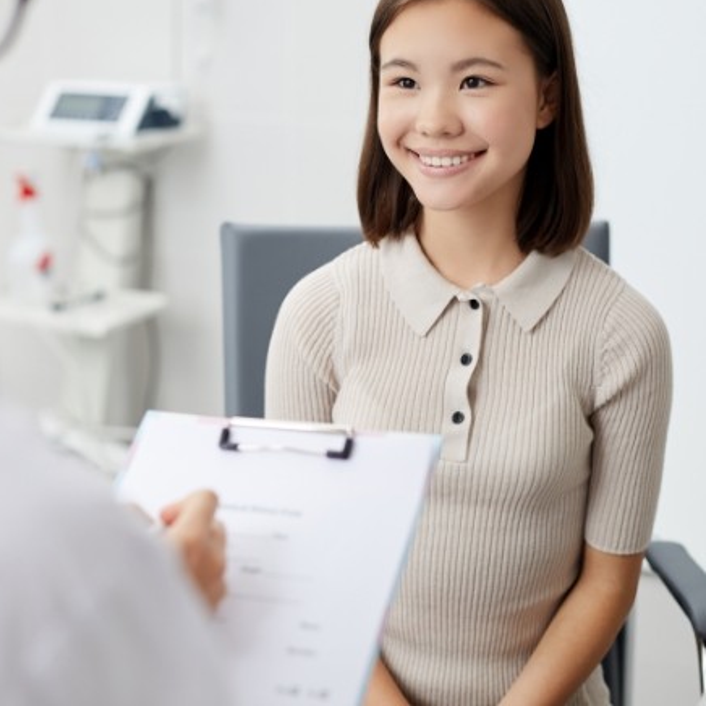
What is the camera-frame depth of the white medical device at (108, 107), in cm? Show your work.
Edge pixels: (36, 108), (185, 117)
Real size across the line of sight ~ 25.4 cm
Size in the image = sqrt((185 - 36)**2 + (117 - 108)**2) = 149 px
Focal length ~ 1920 px
Depth = focal length * real size / size in the image = 1920 * 25.4 / 149 = 327.3 cm
